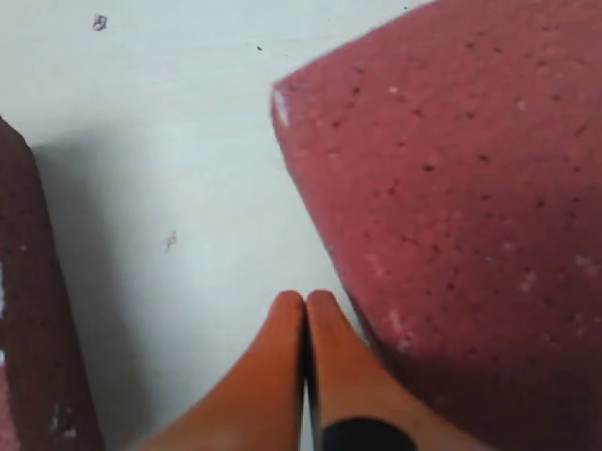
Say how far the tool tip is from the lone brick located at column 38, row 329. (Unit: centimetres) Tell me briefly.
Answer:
Measured from the fingertips, the lone brick located at column 38, row 329 is 7.5 cm away.
